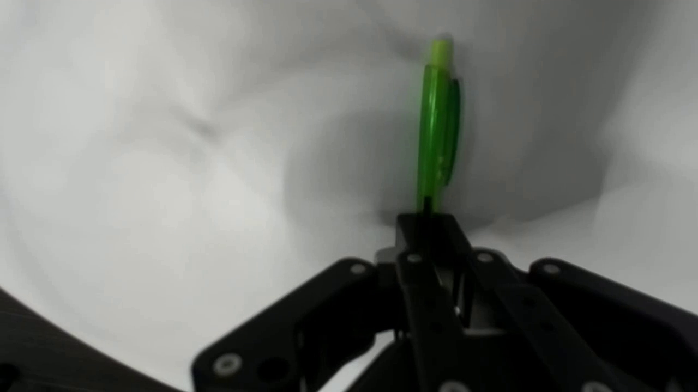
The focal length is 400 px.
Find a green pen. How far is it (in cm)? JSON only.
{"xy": [435, 130], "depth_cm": 15.6}
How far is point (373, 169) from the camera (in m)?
0.168
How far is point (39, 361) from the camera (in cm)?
103.0
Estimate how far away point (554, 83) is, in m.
0.160
